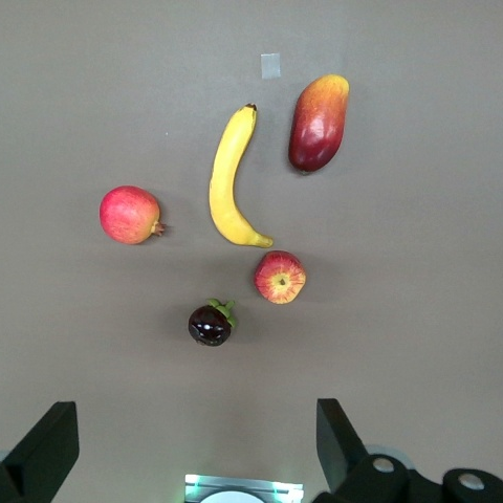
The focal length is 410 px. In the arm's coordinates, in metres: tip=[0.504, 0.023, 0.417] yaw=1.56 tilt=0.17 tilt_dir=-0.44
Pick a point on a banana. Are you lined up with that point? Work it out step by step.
Banana: at (230, 220)
Going straight down, the gripper lands at: (237, 232)
Offset right in the image ≈ -0.009 m
Offset up in the image ≈ 0.016 m
Image right, in the arm's axes = (cos(yaw), sin(yaw)) = (cos(1.56), sin(1.56)) = (0.011, 1.000)
Image up, in the arm's axes = (-sin(yaw), cos(yaw)) = (-1.000, 0.011)
Move = offset right * image right + offset up * image up = -0.009 * (0.011, 1.000) + 0.016 * (-1.000, 0.011) = (-0.016, -0.009) m
New position = tip + move = (0.504, 0.023) + (-0.016, -0.009) = (0.488, 0.014) m
Length of the move = sqrt((-0.016)^2 + (-0.009)^2) = 0.018 m
Lined up (within 0.02 m)? 0.018 < 0.02, so yes
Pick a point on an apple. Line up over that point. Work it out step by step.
Apple: at (279, 272)
Going straight down, the gripper lands at: (237, 232)
Offset right in the image ≈ 0.055 m
Offset up in the image ≈ -0.049 m
Image right, in the arm's axes = (cos(yaw), sin(yaw)) = (cos(1.56), sin(1.56)) = (0.011, 1.000)
Image up, in the arm's axes = (-sin(yaw), cos(yaw)) = (-1.000, 0.011)
Move = offset right * image right + offset up * image up = 0.055 * (0.011, 1.000) + (-0.049) * (-1.000, 0.011) = (0.050, 0.054) m
New position = tip + move = (0.504, 0.023) + (0.050, 0.054) = (0.554, 0.077) m
Length of the move = sqrt(0.050^2 + 0.054^2) = 0.074 m
Lined up already (within 0.02 m)? 0.074 >= 0.02, so no
